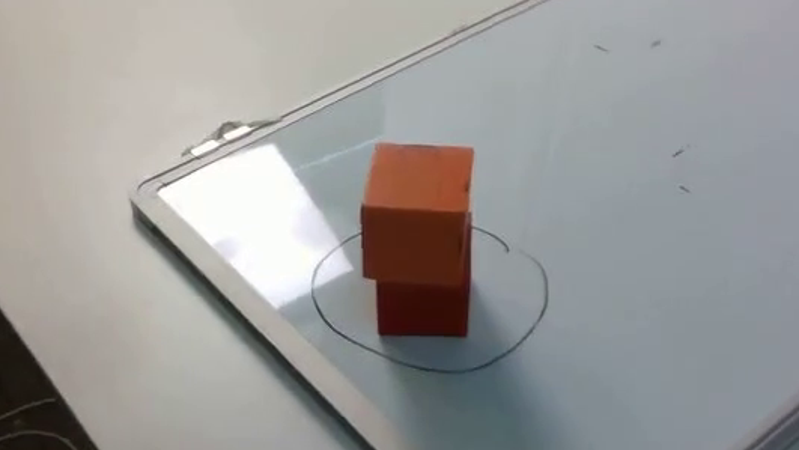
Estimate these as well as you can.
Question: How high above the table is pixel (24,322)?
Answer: 0.0 centimetres.

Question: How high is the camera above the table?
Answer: 39.0 centimetres.

